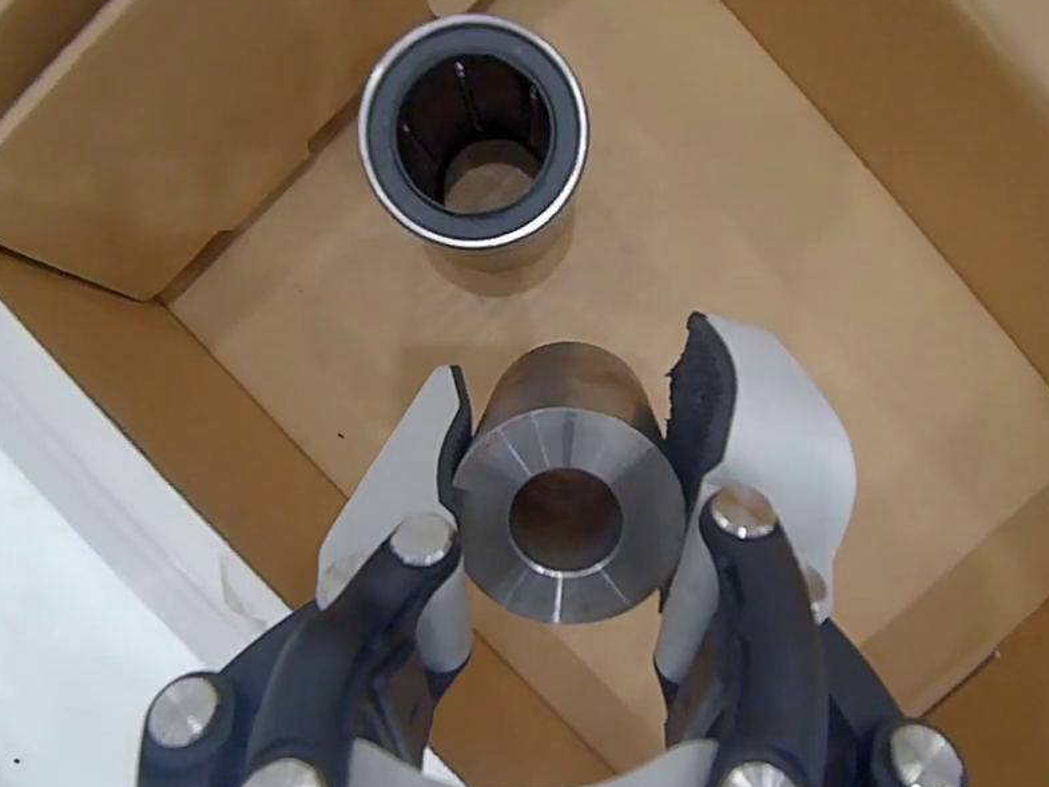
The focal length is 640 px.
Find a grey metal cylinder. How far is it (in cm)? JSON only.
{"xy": [568, 487], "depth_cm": 10.8}
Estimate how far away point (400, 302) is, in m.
0.21
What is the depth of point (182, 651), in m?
0.23
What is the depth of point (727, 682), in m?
0.07
